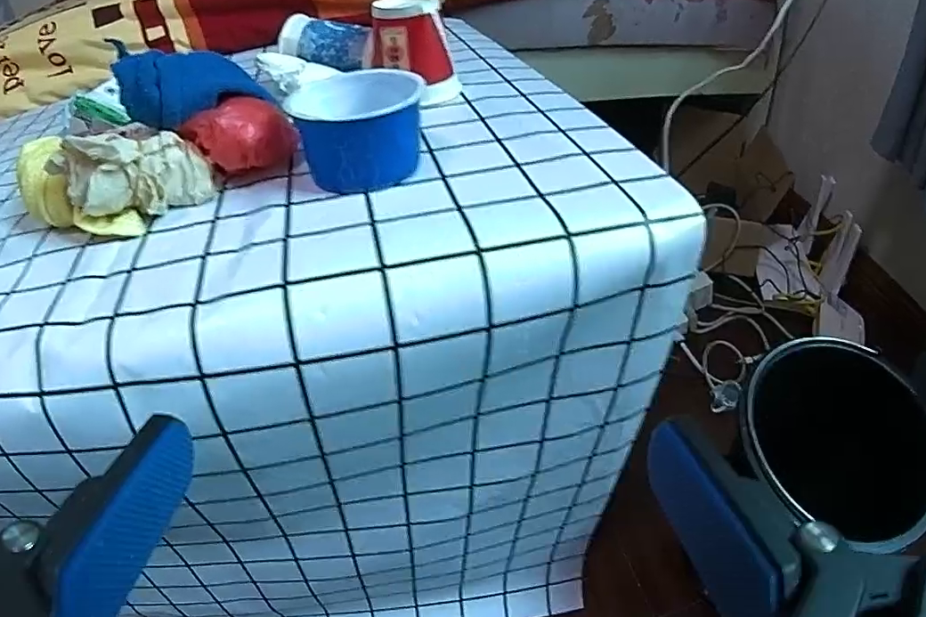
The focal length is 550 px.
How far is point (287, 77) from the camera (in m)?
0.40
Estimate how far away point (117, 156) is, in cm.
27.3
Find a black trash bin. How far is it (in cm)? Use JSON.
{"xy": [839, 434], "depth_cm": 44.8}
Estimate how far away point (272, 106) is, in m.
0.34
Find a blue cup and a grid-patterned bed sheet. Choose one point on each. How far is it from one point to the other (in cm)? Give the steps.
Blue cup: at (359, 121), depth ≈ 28.2 cm
Grid-patterned bed sheet: at (413, 382), depth ≈ 26.7 cm
Difference across the image ≈ 13.8 cm
Depth difference = 28.2 - 26.7 = 1.5 cm
Straight-line distance = √(difference across the image² + depth difference²) = √(13.8² + 1.5²) = 13.9 cm
